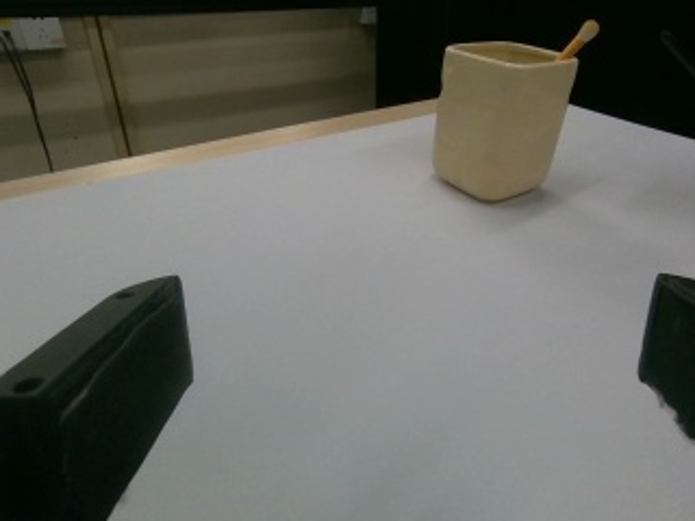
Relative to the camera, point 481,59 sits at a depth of 33.7 centimeters.
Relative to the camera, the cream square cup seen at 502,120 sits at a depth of 34.4 centimeters.
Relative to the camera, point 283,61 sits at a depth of 161.7 centimeters.
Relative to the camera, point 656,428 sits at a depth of 20.6 centimeters.
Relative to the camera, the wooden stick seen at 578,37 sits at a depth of 34.6 centimeters.
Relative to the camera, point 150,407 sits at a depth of 7.6 centimeters.
